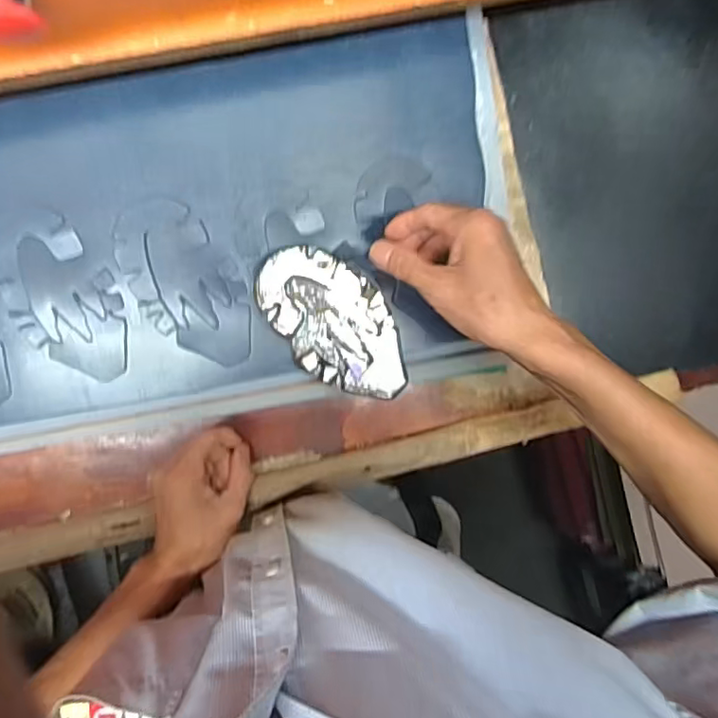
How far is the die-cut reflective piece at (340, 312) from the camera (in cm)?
51.3
